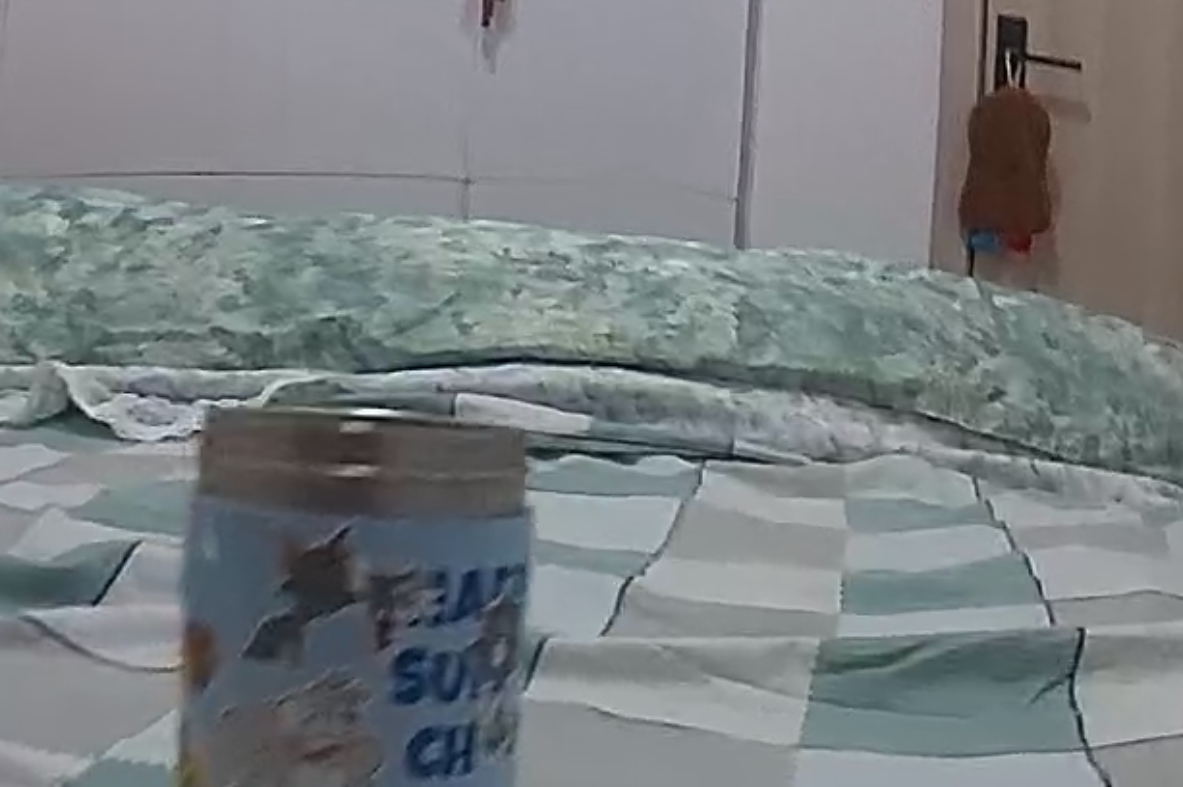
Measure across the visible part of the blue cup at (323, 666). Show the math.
True span ≈ 7.7 cm
Opposite edges: (180, 655), (522, 682)
Span in pixels = √((522 - 180)² + (682 - 655)²) = 343 px
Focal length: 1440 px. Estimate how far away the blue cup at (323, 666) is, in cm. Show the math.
Distance = focal length × true span / span in pixels = 1440 × 7.7 / 343 = 32.3 cm
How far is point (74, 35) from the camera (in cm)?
228.0
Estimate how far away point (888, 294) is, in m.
1.085
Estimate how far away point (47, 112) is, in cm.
231.8
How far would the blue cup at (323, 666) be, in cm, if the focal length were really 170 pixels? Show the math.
Distance = focal length × true span / span in pixels = 170 × 7.7 / 343 = 3.8 cm
